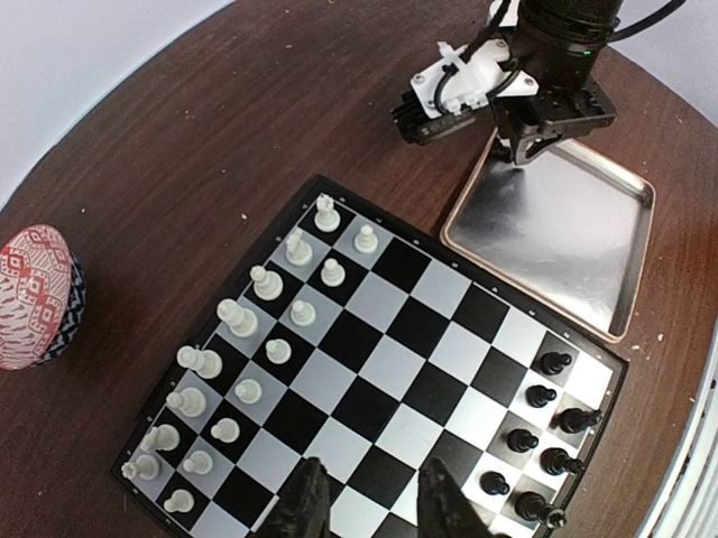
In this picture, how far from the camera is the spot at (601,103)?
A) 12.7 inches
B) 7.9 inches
B) 7.9 inches
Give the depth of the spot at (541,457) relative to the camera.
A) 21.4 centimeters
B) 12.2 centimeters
A) 21.4 centimeters
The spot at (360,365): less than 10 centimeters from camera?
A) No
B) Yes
A) No
